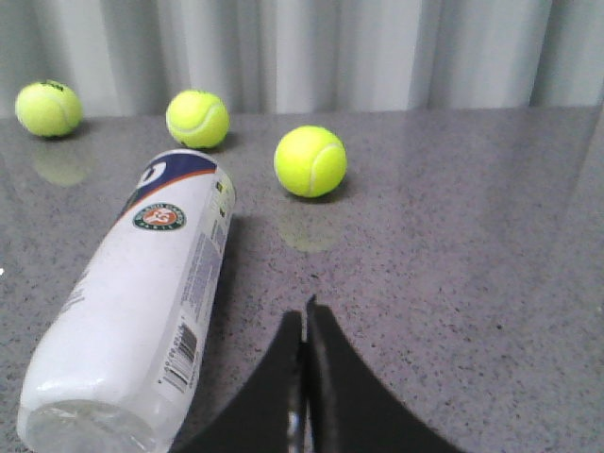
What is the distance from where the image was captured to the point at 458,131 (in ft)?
1.999

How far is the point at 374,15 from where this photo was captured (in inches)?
23.63

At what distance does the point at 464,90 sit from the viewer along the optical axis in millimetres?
670

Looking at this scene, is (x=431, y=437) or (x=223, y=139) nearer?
(x=431, y=437)

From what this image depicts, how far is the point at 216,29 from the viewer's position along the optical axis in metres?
0.591

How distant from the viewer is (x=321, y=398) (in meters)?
0.078

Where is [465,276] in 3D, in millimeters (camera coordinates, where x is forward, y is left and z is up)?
(344, -123, -45)

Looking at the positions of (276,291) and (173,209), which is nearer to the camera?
(173,209)

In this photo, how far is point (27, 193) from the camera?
1.461ft

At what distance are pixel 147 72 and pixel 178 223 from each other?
1.364ft

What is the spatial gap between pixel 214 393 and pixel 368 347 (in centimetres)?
9.4

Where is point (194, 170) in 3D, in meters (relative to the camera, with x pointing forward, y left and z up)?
(0.329, 0.074, 0.032)

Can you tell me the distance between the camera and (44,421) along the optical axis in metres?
0.189

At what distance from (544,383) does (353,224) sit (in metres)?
0.190

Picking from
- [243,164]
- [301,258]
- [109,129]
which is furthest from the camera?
[109,129]

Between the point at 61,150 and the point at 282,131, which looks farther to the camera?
the point at 282,131

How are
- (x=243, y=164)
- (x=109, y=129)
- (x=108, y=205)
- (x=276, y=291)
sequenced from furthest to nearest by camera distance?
(x=109, y=129)
(x=243, y=164)
(x=108, y=205)
(x=276, y=291)

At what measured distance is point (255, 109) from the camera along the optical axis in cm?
67.0

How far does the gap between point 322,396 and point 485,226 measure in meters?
0.363

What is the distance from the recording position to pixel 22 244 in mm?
373

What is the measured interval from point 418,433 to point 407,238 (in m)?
0.332

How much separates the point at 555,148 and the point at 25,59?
663 millimetres

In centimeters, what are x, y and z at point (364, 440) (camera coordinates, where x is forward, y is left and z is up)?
(6.3, -0.9, -3.0)
